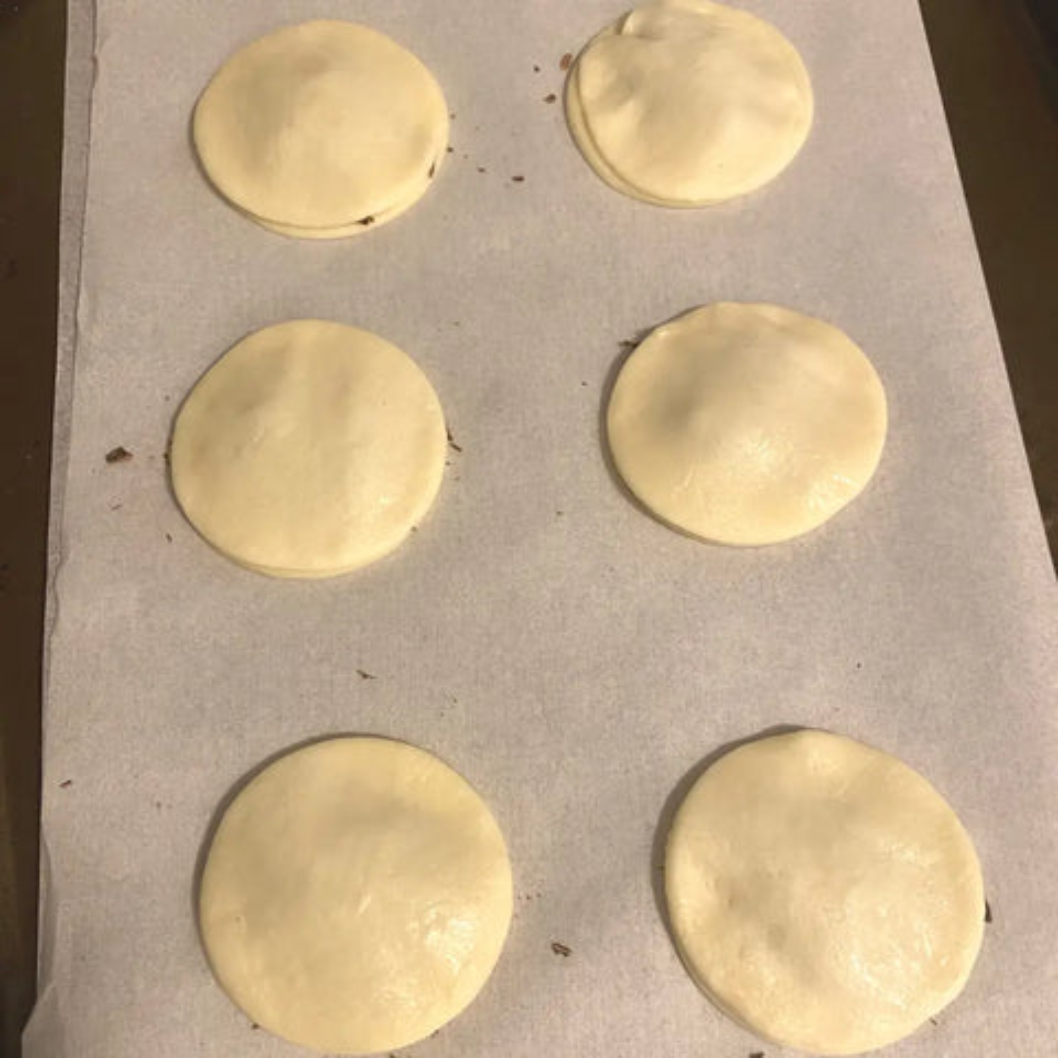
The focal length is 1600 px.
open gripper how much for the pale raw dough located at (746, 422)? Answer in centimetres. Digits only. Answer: 9
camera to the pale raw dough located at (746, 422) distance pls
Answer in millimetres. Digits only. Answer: 531
